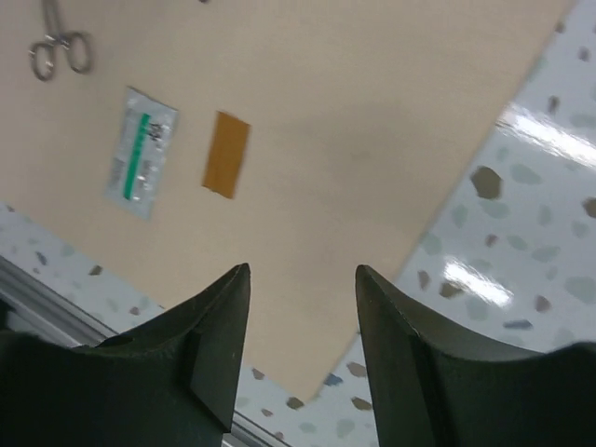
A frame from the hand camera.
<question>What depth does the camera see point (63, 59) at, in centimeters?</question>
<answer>27.8</answer>
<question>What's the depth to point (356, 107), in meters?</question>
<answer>0.225</answer>
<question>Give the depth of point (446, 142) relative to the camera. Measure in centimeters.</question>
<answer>21.6</answer>
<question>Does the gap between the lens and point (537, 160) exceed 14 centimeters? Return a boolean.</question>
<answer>True</answer>
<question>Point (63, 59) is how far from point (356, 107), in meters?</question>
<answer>0.231</answer>
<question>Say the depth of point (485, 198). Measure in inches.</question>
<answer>8.7</answer>
